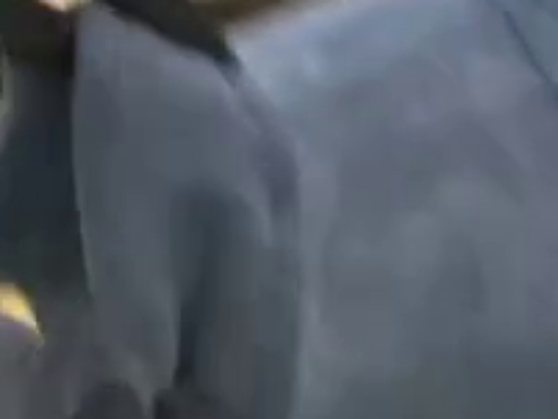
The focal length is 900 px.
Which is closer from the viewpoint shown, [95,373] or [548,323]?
[95,373]

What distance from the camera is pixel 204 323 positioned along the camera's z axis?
0.361 feet

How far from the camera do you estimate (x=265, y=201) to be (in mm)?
121

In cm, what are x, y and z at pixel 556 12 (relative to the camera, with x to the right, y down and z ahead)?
(3.8, -2.8, 14.2)

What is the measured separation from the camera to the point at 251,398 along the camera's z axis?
108 millimetres

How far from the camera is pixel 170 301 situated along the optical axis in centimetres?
10.8

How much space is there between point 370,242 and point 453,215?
1.3 cm

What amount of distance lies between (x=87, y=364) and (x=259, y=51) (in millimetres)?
63

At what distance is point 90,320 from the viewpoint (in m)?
0.111

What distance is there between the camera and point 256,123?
0.423 ft

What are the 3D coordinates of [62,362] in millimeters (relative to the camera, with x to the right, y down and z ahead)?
(-27, 19, 109)

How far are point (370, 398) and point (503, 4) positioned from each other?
6.3cm

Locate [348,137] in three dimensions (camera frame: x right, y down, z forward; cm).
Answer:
(0.9, -1.0, 13.4)

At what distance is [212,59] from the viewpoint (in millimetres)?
139

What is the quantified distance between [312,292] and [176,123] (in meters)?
0.029

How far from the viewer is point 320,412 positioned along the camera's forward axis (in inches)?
4.53

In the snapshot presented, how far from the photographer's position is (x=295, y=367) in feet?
0.374

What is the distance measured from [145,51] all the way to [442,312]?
2.17 inches
